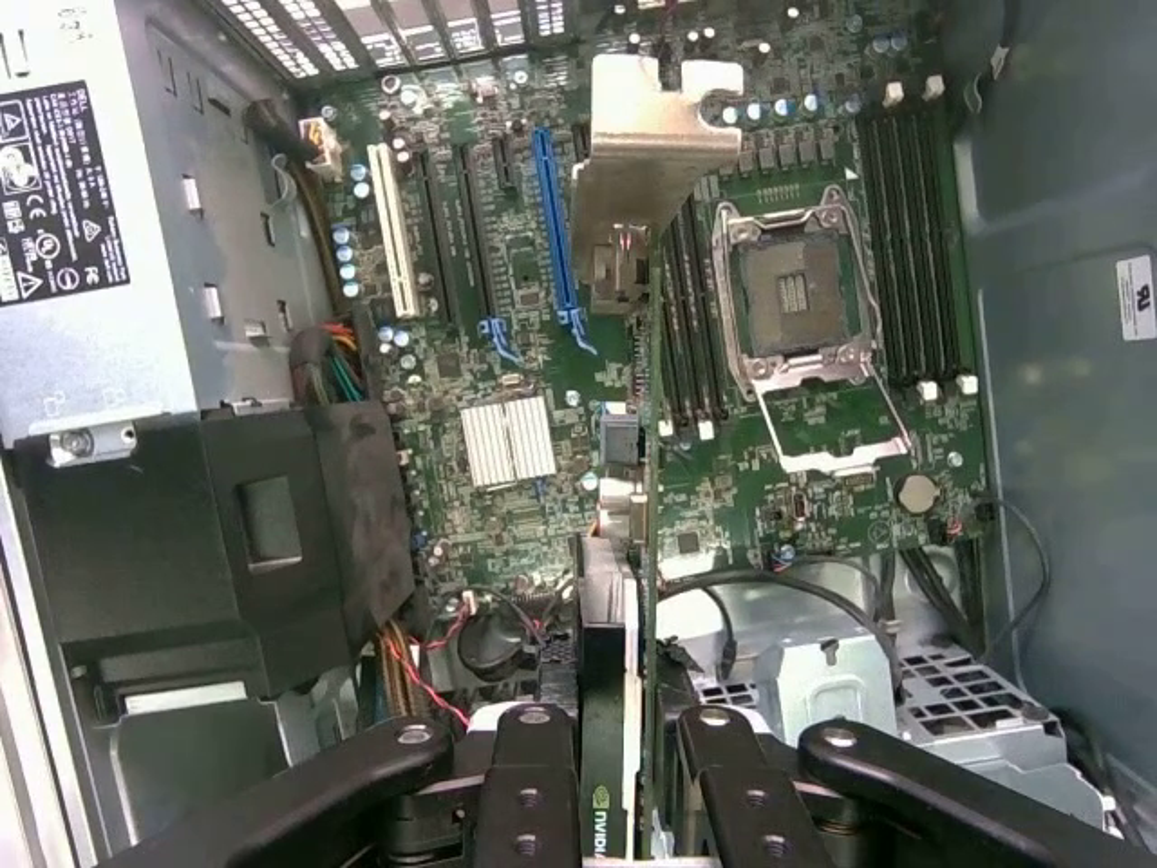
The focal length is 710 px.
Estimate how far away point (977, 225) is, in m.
0.355
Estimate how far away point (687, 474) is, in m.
0.377
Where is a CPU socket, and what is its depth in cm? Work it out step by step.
Location: (805, 299)
Opposite edges: (729, 352), (877, 317)
Apparent size = √((877 − 729)² + (352 − 317)²) = 152 px
Real size ≈ 7.9 cm
Depth = focal length × real size ÷ apparent size = 710 × 7.9 ÷ 152 = 36.9 cm
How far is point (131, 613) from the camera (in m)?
0.237
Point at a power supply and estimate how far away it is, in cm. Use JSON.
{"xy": [109, 217], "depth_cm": 22.6}
